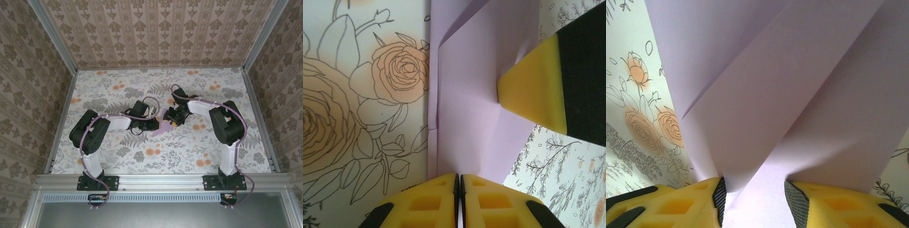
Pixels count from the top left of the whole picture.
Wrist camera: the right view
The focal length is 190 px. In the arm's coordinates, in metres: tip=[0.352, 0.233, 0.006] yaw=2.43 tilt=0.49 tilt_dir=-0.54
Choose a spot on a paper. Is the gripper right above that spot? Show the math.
Paper: at (772, 95)
Where the gripper would land: (763, 180)
Error right in the picture ≈ 0.004 m
Error up in the picture ≈ 0.050 m
Picture right, in the arm's axes = (cos(yaw), sin(yaw)) = (cos(2.43), sin(2.43)) = (-0.757, 0.653)
Picture up, in the arm's axes = (-sin(yaw), cos(yaw)) = (-0.653, -0.757)
Move = error right × picture right + error up × picture up = 0.004 × (-0.757, 0.653) + 0.050 × (-0.653, -0.757) = (-0.036, -0.035) m
New position = tip + move = (0.352, 0.233) + (-0.036, -0.035) = (0.316, 0.198) m
Distance to move = √((-0.036)² + (-0.035)²) = 0.050 m
Lined up (within 0.02 m)? 0.050 ≥ 0.02, so no
